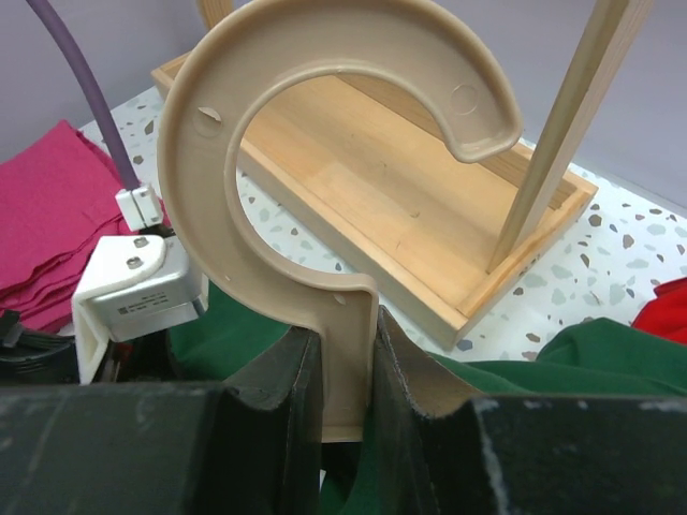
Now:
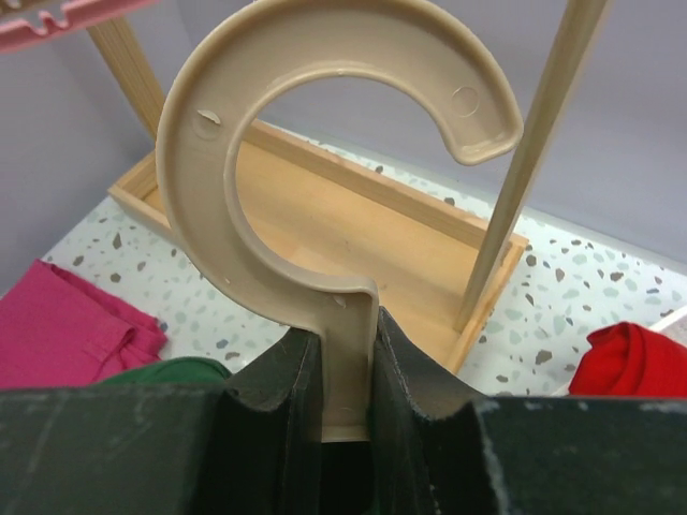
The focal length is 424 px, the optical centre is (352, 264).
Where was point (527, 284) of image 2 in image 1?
[585, 244]
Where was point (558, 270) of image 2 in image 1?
[627, 237]
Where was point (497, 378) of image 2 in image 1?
[527, 336]
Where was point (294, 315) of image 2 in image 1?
moved
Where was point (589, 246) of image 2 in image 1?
[672, 218]
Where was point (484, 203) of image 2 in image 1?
hidden
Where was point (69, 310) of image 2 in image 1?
[81, 173]
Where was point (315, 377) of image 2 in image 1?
on the gripper
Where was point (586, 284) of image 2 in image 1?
[659, 257]
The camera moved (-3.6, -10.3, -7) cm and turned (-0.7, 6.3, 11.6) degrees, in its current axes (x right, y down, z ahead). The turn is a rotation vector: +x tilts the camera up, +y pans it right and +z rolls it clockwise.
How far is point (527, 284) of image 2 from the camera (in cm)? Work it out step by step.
Same point in image 1: (585, 244)
Lens distortion: small
With the camera's turn undone = (585, 244) rotated by (0.7, -6.3, -11.6) degrees = (519, 200)
Disparity in y = 200 - 284 = -84 px
Pixels from centre = 200 - 264 = -64 px
Depth = (focal length * move down - pixels from centre * move ahead) / disparity = (424 * (-10.3) - (-64) * (-7)) / (-84) = (-4367.2 - 448) / (-84) = -4815.2 / (-84) = 57.3 cm
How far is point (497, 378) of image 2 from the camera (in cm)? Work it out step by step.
Same point in image 1: (527, 336)
Lens distortion: small
With the camera's turn undone = (527, 336) rotated by (0.7, -6.3, -11.6) degrees = (484, 297)
Disparity in y = 297 - 378 = -81 px
Pixels from centre = 297 - 264 = 33 px
Depth = (focal length * move down - pixels from centre * move ahead) / disparity = (424 * (-10.3) - 33 * (-7)) / (-81) = (-4367.2 - (-231)) / (-81) = -4136.2 / (-81) = 51.1 cm
